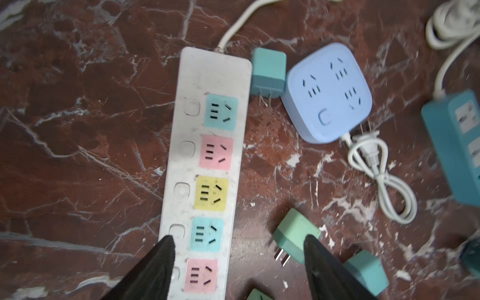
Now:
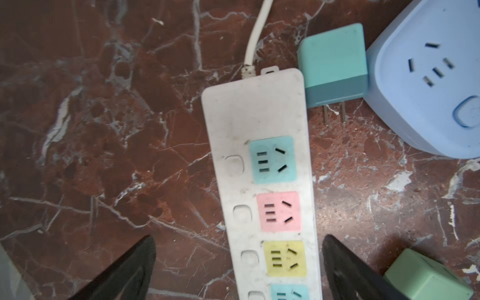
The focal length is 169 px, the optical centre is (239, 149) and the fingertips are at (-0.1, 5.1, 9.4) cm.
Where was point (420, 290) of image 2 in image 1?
[294, 230]
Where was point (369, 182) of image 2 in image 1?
[277, 156]
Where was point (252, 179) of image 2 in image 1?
[202, 122]
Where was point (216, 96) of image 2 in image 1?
[193, 54]
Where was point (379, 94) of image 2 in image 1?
[288, 93]
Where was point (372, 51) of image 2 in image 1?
[288, 70]
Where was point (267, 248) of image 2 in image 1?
[199, 182]
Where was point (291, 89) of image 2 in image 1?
[243, 70]
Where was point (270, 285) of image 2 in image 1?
[193, 218]
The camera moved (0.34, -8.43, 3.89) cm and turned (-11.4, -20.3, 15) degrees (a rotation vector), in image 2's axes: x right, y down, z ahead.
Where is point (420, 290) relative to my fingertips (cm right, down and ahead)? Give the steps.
Same point in image 1: (294, 230)
Lens distortion: small
Corrected for the turn = (294, 230) rotated by (11.4, 20.3, -15) degrees = (384, 177)
Parallax in y = 177 - 290 = -113 px
Pixels from centre = 177 - 149 = 28 px
Depth = (focal length * move down - pixels from centre * move ahead) / parallax = (169 * (-8.43) - 28 * 3.89) / (-113) = (-1424.67 - 108.92) / (-113) = -1533.59 / (-113) = 13.6 cm
Right of the camera ~ 14.7 cm
Down from the camera ~ 10.7 cm
From the fingertips = (right, down, depth) - fingertips = (14.7, 10.7, 13.6) - (-0.1, 5.1, 9.4) = (14.8, 5.6, 4.2) cm
Between the fingers? no
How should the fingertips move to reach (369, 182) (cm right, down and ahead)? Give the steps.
Same point in image 1: (277, 156)
Lens distortion: small
Corrected for the turn = (277, 156) rotated by (11.4, 20.3, -15) degrees = (345, 100)
Parallax in y = 100 - 182 = -82 px
Pixels from centre = 100 - 149 = -49 px
Depth = (focal length * move down - pixels from centre * move ahead) / parallax = (169 * (-8.43) - (-49) * 3.89) / (-82) = (-1424.67 - (-190.61)) / (-82) = -1234.06 / (-82) = 15.0 cm
Right of the camera = (x - centre x) * depth / focal length = (369 - 239) * 15.0 / 169 = 11.5 cm
Down from the camera = (y - centre y) * depth / focal length = (182 - 149) * 15.0 / 169 = 2.9 cm
From the fingertips = (right, down, depth) - fingertips = (11.5, 2.9, 15.0) - (-0.1, 5.1, 9.4) = (11.6, -2.2, 5.6) cm
Between the fingers? no
